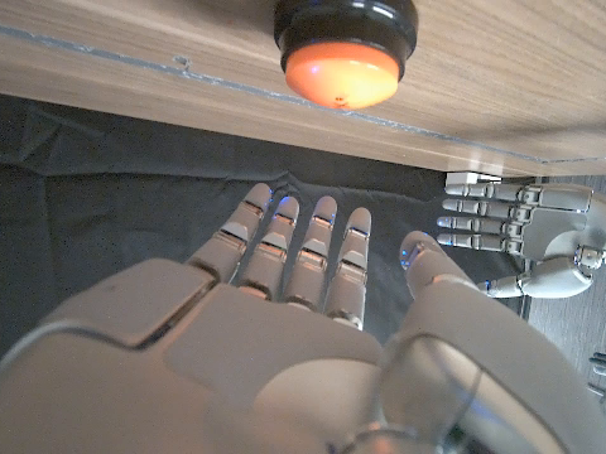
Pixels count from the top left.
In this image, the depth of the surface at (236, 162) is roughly 56.7 centimeters.
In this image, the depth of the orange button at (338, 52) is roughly 14.3 centimeters.
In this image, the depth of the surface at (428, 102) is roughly 28.1 centimeters.
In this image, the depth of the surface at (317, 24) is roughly 14.5 centimeters.
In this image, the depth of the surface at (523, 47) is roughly 17.4 centimeters.
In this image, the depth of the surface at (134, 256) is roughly 53.1 centimeters.
